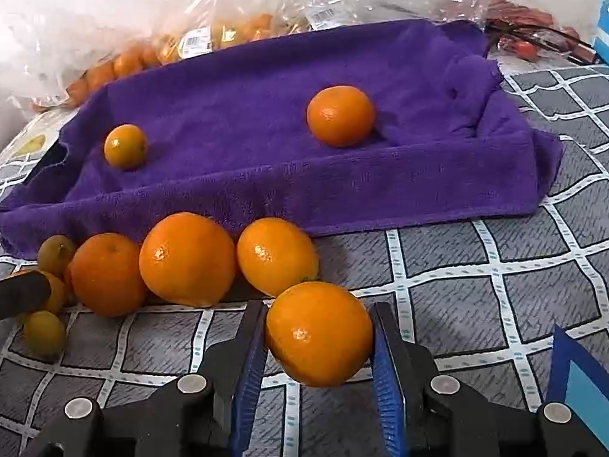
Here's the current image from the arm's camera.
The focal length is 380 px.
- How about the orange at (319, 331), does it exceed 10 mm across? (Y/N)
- Y.
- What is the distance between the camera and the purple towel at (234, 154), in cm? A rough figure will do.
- 24 cm.
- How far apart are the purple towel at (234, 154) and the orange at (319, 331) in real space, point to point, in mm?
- 167 mm.
